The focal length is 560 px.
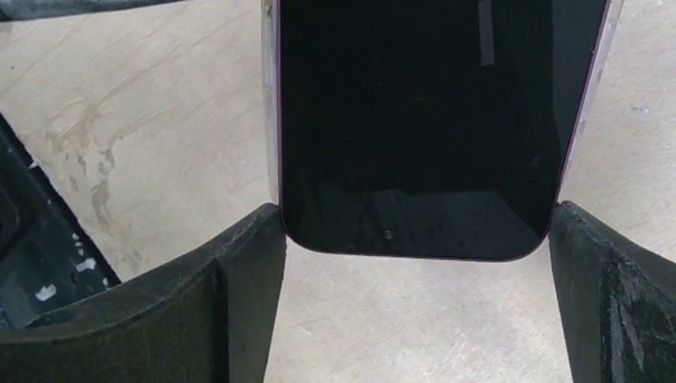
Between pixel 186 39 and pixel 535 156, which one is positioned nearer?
pixel 535 156

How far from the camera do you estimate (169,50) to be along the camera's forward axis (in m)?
0.293

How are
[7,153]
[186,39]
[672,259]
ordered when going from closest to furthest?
[672,259] → [186,39] → [7,153]

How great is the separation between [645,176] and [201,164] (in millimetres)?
204

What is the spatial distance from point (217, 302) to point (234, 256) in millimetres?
11

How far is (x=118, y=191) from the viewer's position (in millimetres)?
308

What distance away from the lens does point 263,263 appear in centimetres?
13.0

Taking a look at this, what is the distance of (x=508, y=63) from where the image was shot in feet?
0.381

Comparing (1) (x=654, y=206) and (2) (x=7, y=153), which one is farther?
(2) (x=7, y=153)

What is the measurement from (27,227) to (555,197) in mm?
291

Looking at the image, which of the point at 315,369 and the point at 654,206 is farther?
the point at 315,369

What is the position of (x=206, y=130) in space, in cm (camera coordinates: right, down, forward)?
(-6.3, -3.1, 28.5)

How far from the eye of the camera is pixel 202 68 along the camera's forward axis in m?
0.285

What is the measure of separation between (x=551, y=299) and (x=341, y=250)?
116 millimetres

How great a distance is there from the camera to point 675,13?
19.7cm

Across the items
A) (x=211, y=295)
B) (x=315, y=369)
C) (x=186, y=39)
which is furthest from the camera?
(x=186, y=39)

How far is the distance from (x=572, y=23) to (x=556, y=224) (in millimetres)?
49

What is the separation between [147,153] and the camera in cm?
29.9

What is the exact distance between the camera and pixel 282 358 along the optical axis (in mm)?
271

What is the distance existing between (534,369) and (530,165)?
0.129 meters

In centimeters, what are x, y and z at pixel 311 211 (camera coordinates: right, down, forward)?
(-0.6, 0.5, 14.2)

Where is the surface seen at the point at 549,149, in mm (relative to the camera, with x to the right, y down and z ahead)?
(50, -10, 125)

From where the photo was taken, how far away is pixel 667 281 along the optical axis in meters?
0.085
